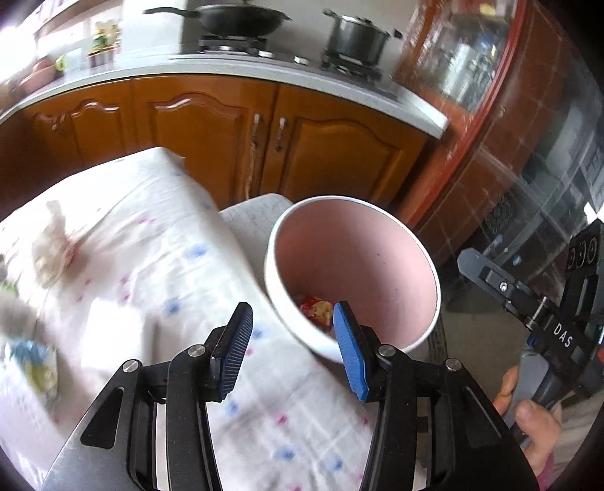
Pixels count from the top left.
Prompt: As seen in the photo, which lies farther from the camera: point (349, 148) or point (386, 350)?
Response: Point (349, 148).

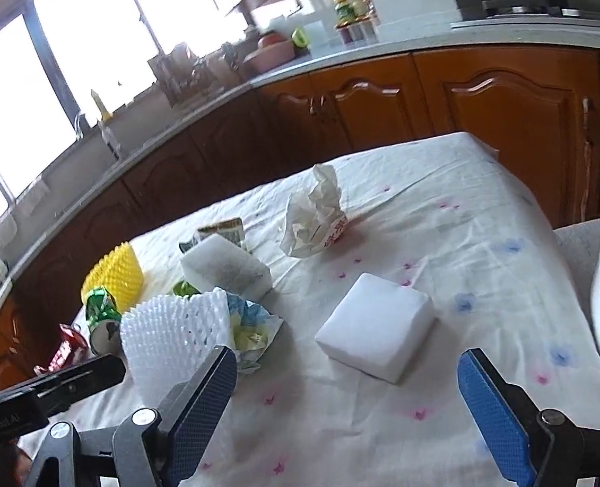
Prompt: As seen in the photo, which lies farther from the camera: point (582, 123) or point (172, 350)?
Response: Point (582, 123).

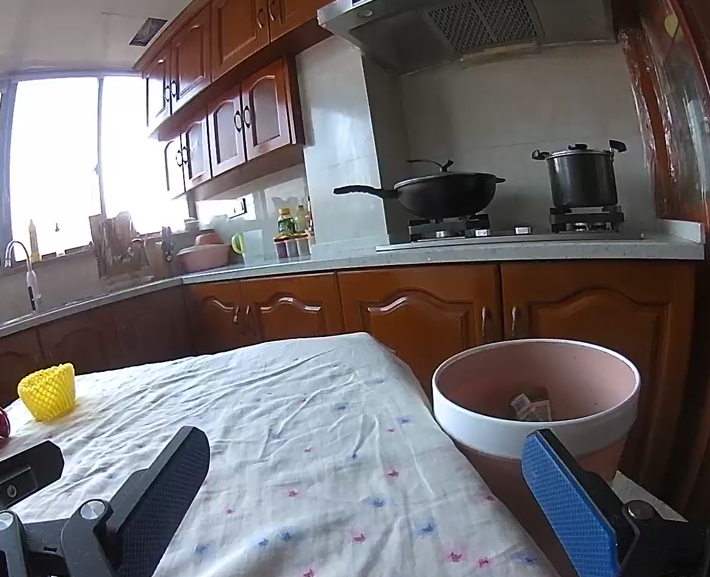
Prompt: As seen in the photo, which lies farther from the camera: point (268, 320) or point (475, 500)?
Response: Point (268, 320).

